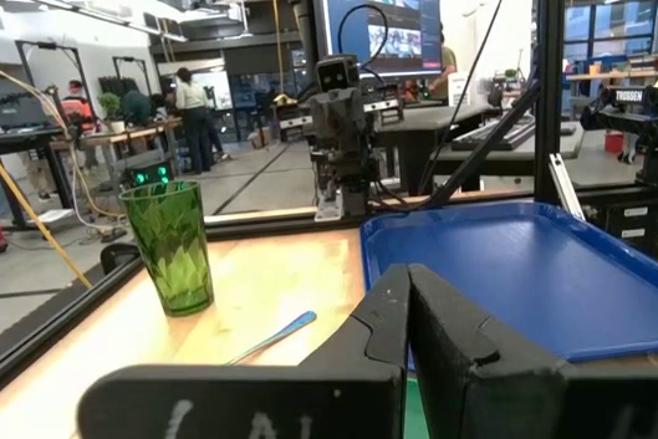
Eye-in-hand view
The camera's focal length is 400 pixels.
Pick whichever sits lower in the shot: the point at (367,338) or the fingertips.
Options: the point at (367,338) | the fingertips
the point at (367,338)
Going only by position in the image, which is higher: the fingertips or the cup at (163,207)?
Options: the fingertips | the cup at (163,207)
the cup at (163,207)
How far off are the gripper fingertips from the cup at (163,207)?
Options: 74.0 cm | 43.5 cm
43.5 cm
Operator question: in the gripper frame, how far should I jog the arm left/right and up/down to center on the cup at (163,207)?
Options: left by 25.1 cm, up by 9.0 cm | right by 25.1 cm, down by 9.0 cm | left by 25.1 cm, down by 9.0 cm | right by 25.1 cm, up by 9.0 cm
left by 25.1 cm, down by 9.0 cm
